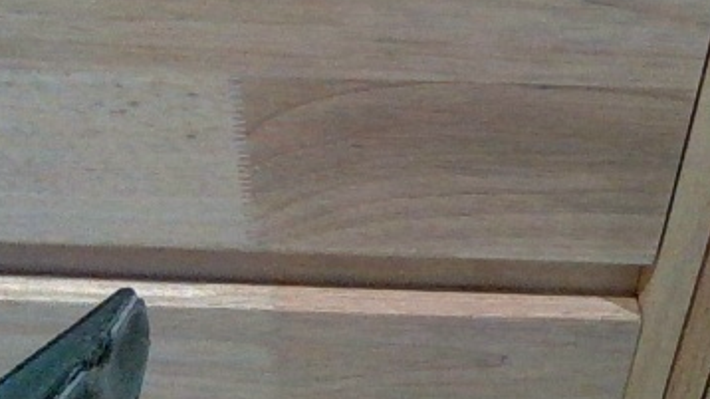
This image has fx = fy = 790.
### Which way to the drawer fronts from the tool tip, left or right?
left

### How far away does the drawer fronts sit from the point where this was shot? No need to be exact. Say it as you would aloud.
twelve inches

